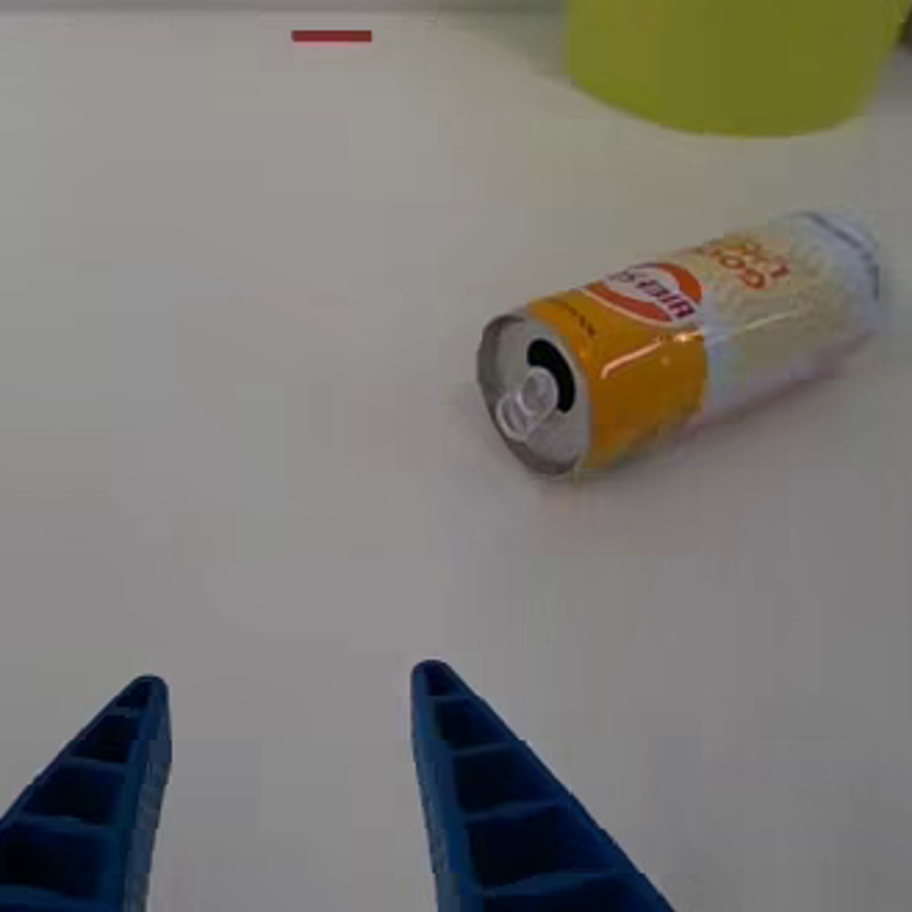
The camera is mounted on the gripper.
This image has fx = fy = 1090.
Check the length of the can. Use inches. No need to be exact. 5 in
How broad is the can? Use inches. No need to be exact. 2 in
